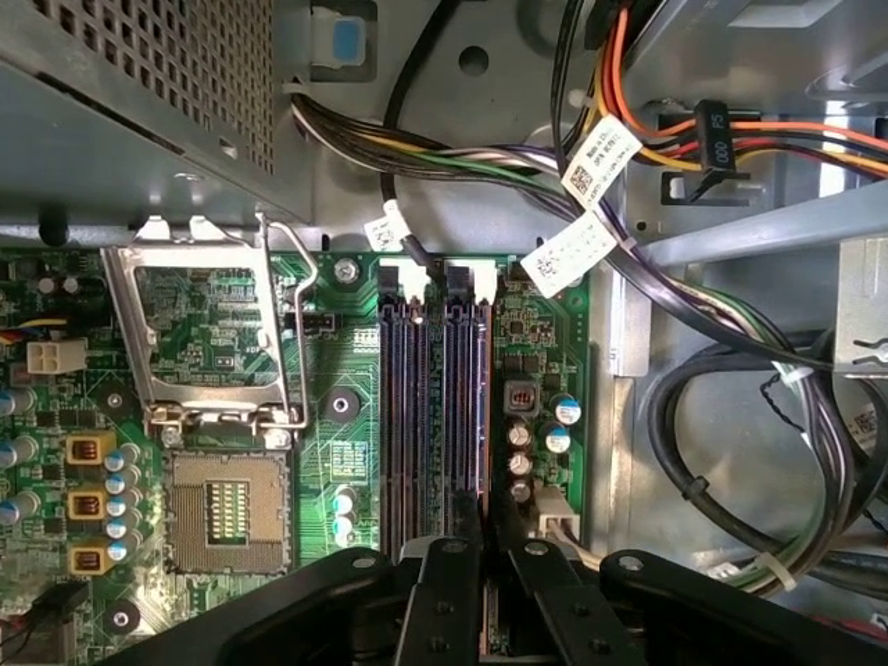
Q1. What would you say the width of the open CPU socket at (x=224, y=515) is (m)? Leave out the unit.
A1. 0.04

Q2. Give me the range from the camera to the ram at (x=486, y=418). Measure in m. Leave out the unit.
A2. 0.17

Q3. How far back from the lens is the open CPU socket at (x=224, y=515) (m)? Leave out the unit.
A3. 0.18

